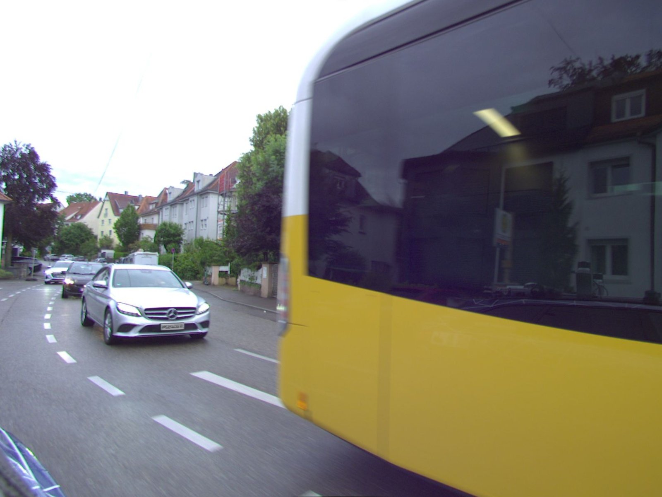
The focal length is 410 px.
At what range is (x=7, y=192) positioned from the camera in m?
41.0

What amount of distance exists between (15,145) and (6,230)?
820 centimetres

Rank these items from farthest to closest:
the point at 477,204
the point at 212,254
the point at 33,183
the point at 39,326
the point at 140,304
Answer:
1. the point at 33,183
2. the point at 212,254
3. the point at 39,326
4. the point at 140,304
5. the point at 477,204

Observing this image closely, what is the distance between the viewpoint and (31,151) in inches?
1607

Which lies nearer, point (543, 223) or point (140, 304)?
point (543, 223)

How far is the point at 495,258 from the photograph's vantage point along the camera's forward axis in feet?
7.32

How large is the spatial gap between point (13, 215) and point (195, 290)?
41.1m

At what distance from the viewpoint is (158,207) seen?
70682 mm

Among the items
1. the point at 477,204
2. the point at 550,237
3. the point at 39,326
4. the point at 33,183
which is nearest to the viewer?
the point at 550,237

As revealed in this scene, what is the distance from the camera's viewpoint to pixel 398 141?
245 centimetres

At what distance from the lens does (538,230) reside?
212cm

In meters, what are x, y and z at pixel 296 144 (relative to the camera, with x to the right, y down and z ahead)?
(-0.27, -0.79, 3.23)

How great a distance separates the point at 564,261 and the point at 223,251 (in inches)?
1314

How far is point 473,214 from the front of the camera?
7.51 feet

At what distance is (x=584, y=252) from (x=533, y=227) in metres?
0.26

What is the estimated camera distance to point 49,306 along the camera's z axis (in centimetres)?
1280

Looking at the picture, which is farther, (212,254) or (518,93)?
(212,254)

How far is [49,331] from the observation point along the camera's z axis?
8.44 metres

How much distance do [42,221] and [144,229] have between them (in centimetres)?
3265

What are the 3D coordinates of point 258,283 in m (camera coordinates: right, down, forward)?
(-3.81, 1.81, 21.90)

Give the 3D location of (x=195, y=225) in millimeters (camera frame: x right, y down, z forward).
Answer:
(-17651, -2971, 54421)

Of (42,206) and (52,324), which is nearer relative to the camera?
(52,324)

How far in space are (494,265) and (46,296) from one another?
18.1 m
